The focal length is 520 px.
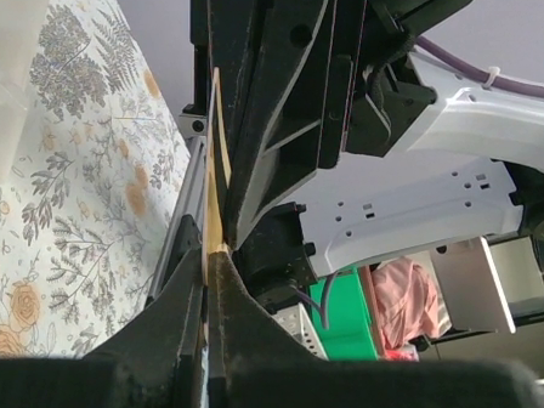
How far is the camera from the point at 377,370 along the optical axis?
35mm

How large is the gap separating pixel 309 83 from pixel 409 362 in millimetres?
195

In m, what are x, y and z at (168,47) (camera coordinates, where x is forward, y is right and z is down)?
(0.726, -0.149, -0.222)

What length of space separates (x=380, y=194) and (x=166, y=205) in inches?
9.76

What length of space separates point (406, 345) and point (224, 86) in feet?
3.275

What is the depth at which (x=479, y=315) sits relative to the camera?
3.927 feet

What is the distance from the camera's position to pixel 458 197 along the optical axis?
0.495 meters

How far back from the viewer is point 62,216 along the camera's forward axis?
1.276 ft

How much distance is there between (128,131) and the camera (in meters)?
0.563

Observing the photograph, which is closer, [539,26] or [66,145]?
[66,145]

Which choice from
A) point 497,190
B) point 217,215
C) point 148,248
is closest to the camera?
point 217,215

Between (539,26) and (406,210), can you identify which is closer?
(406,210)

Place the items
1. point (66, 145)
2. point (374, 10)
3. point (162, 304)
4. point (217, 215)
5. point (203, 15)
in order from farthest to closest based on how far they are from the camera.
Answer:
point (66, 145)
point (374, 10)
point (203, 15)
point (217, 215)
point (162, 304)

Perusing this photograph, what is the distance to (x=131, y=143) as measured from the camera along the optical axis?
564 millimetres

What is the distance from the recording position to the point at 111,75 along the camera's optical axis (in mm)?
564

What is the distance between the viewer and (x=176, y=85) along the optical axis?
2.486 ft

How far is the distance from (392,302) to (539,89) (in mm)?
702

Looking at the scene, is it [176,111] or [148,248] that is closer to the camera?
[148,248]

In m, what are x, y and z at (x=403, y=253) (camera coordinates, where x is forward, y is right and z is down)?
(0.527, 0.126, 0.047)

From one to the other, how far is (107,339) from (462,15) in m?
0.760

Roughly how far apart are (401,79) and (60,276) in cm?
27.1

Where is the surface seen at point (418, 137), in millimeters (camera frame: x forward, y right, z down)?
(374, 100, -46)

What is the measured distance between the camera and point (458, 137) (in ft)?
1.286
